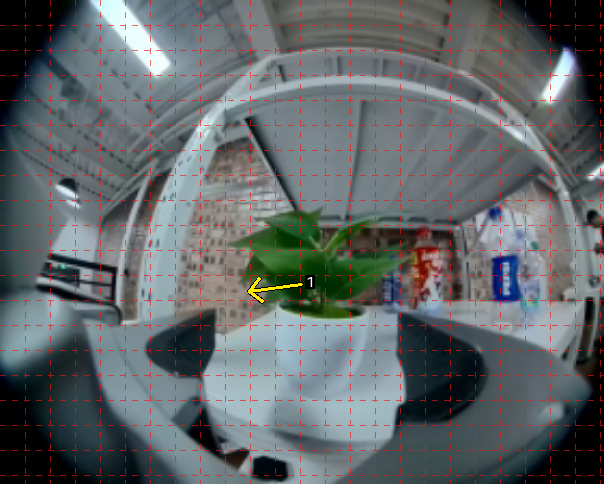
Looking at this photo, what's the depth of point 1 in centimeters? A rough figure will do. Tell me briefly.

Its depth is about 74 centimetres.

